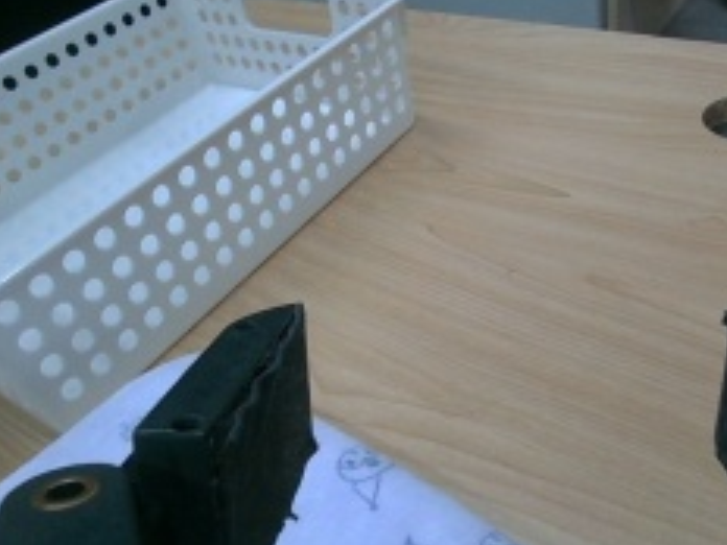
The camera is separated from the point at [101, 183] by forty-seven centimetres.
The depth at the point at [145, 405] is twenty-seven centimetres.
The point at [76, 386] appears at a camera distance of thirty centimetres.
The point at [553, 236] is at a depth of thirty-three centimetres.
Looking through the camera, the point at [596, 236] is about thirty-two centimetres away.
The depth at the point at [590, 411] is twenty-five centimetres.
